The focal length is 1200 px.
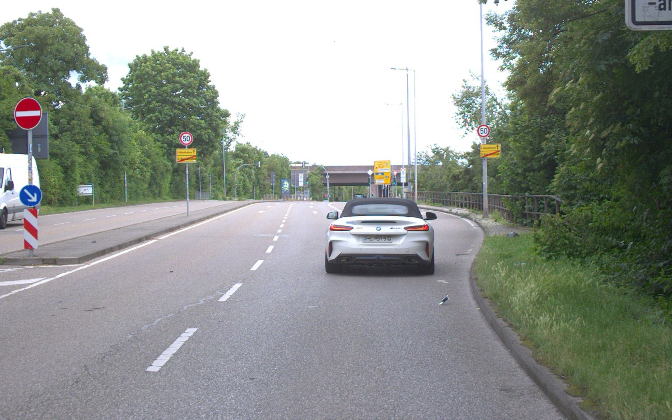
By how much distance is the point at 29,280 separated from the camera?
1678 cm

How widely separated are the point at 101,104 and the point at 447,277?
6421cm

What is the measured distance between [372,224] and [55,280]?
17.0 feet

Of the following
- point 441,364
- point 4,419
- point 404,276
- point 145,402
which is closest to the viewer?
point 4,419

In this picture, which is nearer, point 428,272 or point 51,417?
point 51,417

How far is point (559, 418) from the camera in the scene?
309 inches

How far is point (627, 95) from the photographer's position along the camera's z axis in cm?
1496

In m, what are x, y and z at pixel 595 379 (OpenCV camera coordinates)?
(1.73, 1.14, 7.92)

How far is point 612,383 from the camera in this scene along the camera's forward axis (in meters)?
7.76

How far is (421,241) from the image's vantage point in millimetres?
19203

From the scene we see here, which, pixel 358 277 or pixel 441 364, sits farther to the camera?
pixel 358 277

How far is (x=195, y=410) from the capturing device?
7.93m

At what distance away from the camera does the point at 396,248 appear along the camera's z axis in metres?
19.2

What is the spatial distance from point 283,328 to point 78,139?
62.7m

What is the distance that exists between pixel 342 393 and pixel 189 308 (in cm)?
548

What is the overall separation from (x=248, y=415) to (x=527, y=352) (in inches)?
127

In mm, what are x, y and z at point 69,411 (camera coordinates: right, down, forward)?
(-1744, 1349, 7899)

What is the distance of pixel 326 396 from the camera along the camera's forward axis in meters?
8.52

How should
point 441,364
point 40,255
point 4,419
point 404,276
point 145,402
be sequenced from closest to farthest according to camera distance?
point 4,419
point 145,402
point 441,364
point 404,276
point 40,255

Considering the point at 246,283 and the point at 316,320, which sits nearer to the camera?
the point at 316,320

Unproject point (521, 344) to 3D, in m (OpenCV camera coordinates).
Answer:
(1.66, 1.21, 10.58)

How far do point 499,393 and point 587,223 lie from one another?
621 inches

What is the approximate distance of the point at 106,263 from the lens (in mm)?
20129
